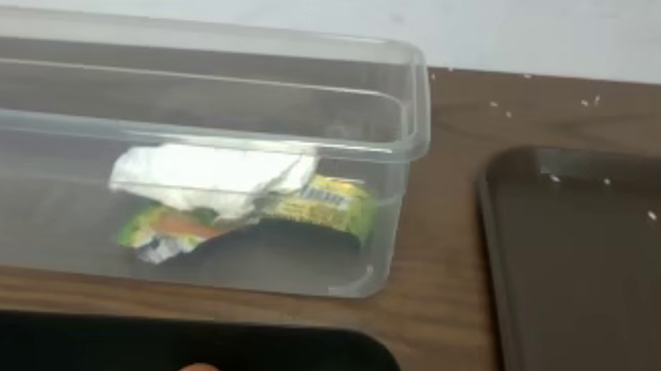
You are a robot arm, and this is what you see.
Point x=64, y=62 lies at roughly 16.3 inches from the camera.
Checking point x=129, y=186 against point x=476, y=131, the farther from the camera turns out to be point x=476, y=131.
From point x=566, y=255 to point x=476, y=131 it is 6.0 inches.
